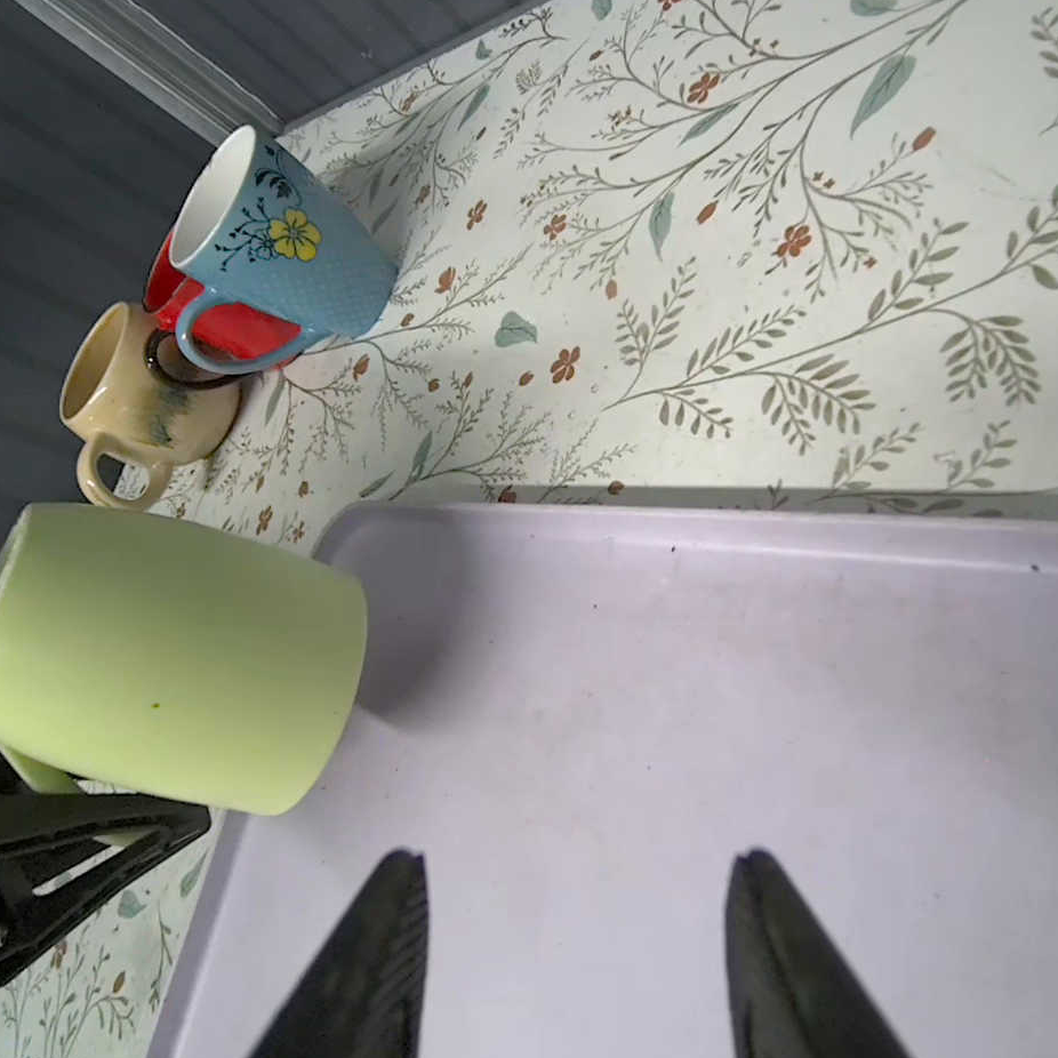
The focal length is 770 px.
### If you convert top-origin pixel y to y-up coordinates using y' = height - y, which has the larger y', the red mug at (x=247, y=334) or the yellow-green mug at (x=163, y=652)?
the red mug

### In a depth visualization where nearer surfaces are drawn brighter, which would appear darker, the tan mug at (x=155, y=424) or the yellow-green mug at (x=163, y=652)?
the tan mug

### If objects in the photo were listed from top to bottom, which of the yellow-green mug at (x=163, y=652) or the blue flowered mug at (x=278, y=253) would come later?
the yellow-green mug

